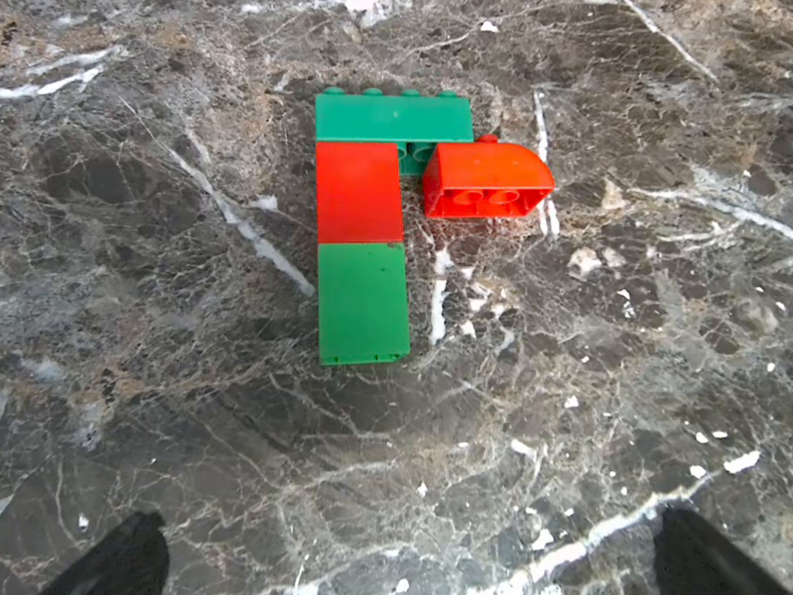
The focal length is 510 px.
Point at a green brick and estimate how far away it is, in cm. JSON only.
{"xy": [363, 270], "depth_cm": 18.2}
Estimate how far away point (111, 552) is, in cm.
8.1
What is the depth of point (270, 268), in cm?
20.9
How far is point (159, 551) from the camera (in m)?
0.095
